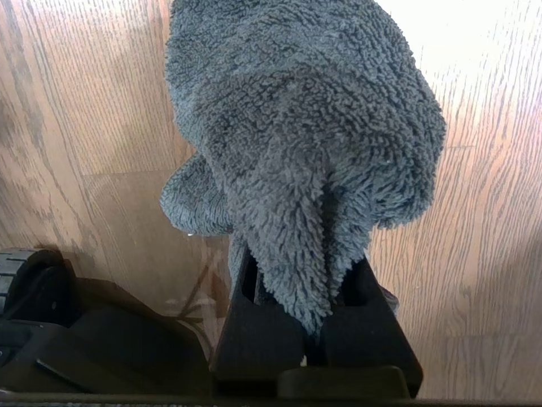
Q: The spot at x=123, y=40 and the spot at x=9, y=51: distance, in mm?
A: The 3D distance between the spot at x=123, y=40 and the spot at x=9, y=51 comes to 137 millimetres.
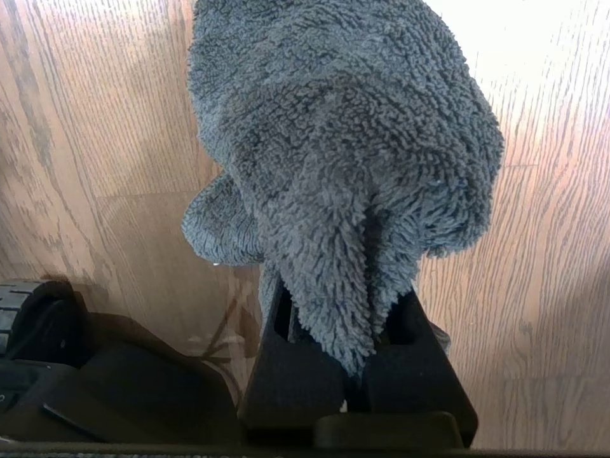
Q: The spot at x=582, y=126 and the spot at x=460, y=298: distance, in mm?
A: The 3D distance between the spot at x=582, y=126 and the spot at x=460, y=298 comes to 248 millimetres.
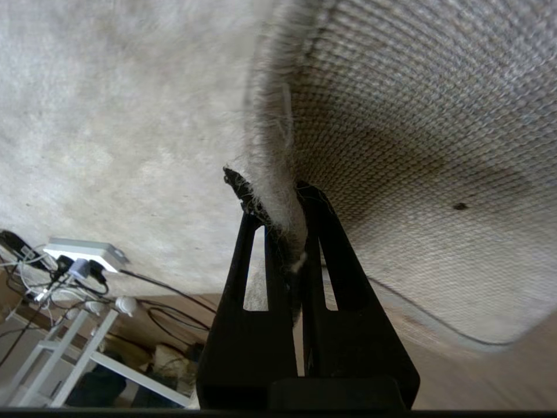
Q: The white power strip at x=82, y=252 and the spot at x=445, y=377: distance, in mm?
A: The 3D distance between the white power strip at x=82, y=252 and the spot at x=445, y=377 comes to 694 millimetres.
